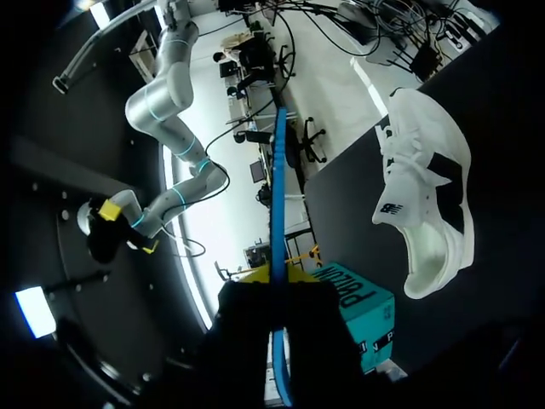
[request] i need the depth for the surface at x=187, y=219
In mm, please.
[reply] 3117 mm
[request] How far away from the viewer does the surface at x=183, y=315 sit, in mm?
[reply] 2675 mm
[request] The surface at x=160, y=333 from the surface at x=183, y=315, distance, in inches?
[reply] 27.9 in
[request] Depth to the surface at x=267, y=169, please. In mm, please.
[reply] 2754 mm
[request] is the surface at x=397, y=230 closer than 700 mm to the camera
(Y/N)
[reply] Y
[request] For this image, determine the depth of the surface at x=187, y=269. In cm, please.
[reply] 278.6 cm
